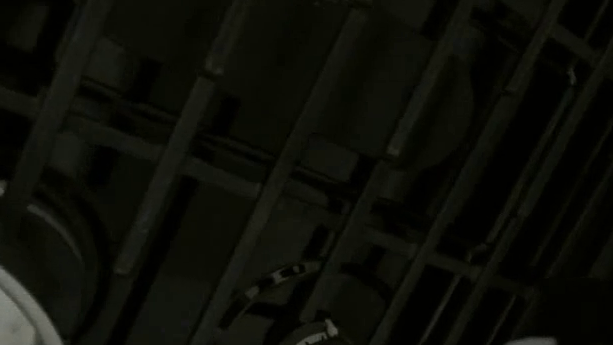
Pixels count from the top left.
camera range to point <493, 126> (m) ... 0.404
point <187, 112> distance from lens (m) ... 0.342
point <377, 97> depth (m) ... 0.392
distance point <127, 26> to point <377, 97> (m) ... 0.123
point <294, 191> z-depth (m) ... 0.389
point <218, 266> depth estimate (m) ... 0.399
point <127, 26> camera distance (m) ... 0.353
point <409, 86> depth (from camera) (m) ... 0.394
